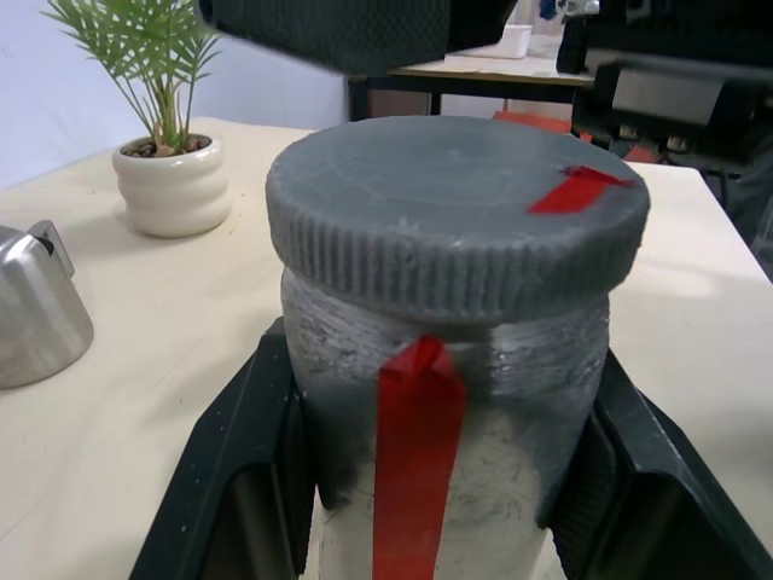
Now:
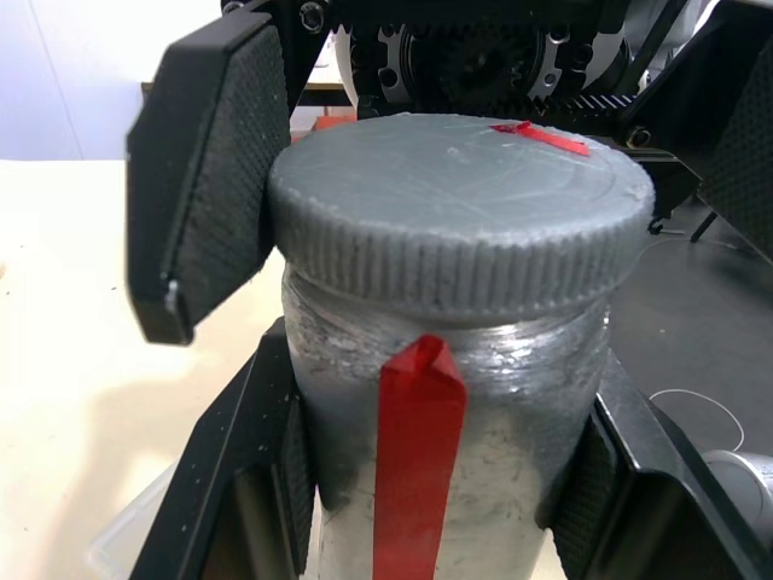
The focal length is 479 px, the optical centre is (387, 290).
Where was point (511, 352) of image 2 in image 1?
moved
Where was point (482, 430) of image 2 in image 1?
moved
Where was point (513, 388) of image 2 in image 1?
moved
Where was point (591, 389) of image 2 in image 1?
on the gripper
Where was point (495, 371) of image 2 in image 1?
moved
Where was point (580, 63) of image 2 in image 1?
out of view
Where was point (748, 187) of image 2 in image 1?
out of view
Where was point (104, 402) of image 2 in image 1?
hidden
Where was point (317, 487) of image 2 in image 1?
on the gripper
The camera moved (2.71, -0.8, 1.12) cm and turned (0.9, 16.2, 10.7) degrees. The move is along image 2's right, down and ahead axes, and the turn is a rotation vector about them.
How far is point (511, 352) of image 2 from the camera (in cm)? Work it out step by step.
Match in image 1: it moved, so can't triangulate
Estimated depth ≈ 5.4 cm
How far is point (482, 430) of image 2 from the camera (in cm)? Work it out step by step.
Match in image 1: it moved, so can't triangulate
Estimated depth ≈ 5.7 cm
